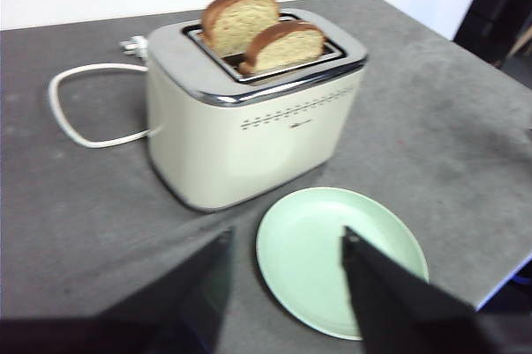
Query: How long is a straight line from the fingertips to the pale green plate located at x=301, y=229? [centimetres]
Result: 36.7
Query: How far forward, along the gripper's axis, is the bread located at x=234, y=18 from the tips of the jaws? [centimetres]
Result: 35.0
Query: left/right distance from the fingertips to the bread located at x=234, y=18
[centimetres] Use signs: + is right.
Result: -6.0
Query: To point my fingers straight at the bread located at x=234, y=18, up or down in my image?
Result: up
Query: Is the cream toaster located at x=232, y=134 on the gripper's line, within 5 cm? Yes or no?
Result: No
Query: How far does the arm still need to advance before the fingertips are even with the cream toaster? [centimetres]
Result: 26.6
